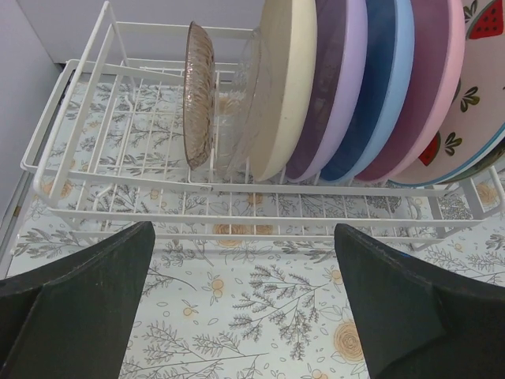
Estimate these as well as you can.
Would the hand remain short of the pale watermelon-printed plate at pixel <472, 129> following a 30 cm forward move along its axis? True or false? False
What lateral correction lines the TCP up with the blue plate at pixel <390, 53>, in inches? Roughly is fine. Right: 4 in
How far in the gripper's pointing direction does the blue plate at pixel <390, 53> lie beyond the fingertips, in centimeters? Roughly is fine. Approx. 13 cm
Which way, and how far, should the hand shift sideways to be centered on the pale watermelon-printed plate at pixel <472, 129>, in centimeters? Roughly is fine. Right: 19 cm
